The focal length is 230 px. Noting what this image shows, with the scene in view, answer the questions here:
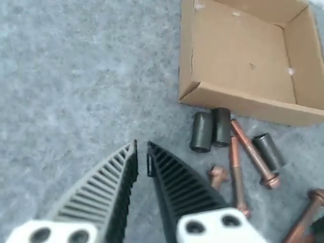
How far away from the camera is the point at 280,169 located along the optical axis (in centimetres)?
23.6

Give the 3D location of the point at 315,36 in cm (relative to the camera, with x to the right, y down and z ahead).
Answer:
(17.8, -10.0, 26.5)

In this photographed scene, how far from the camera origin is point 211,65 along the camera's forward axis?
0.24 metres

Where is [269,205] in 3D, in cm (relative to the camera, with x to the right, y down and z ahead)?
(10.2, 7.9, 21.8)

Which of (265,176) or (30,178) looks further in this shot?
(265,176)

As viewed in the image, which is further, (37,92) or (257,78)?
(257,78)

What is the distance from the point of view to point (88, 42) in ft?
0.68

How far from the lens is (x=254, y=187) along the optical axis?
21.8 centimetres

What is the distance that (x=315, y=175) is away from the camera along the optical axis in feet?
0.82

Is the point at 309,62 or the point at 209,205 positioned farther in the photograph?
the point at 309,62

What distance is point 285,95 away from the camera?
27.0 centimetres

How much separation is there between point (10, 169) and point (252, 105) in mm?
197

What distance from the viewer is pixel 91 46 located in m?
0.21

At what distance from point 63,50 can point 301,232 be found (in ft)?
0.90

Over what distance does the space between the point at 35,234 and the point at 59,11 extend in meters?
0.20

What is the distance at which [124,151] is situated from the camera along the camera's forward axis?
0.380 feet

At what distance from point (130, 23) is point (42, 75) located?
101mm
